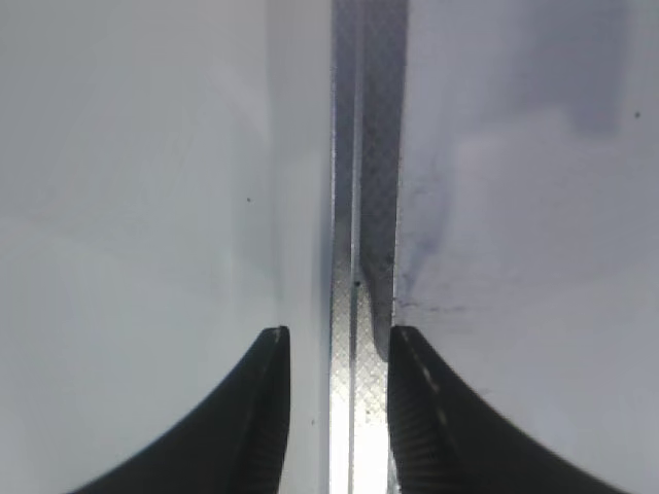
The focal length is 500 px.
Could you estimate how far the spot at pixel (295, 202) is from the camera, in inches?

5.0 in

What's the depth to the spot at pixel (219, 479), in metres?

0.063 m

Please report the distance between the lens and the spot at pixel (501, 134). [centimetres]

12.0 cm

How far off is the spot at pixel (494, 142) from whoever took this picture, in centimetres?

12.1 cm

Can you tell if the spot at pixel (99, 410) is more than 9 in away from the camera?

Nope

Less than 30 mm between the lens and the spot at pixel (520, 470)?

Nope

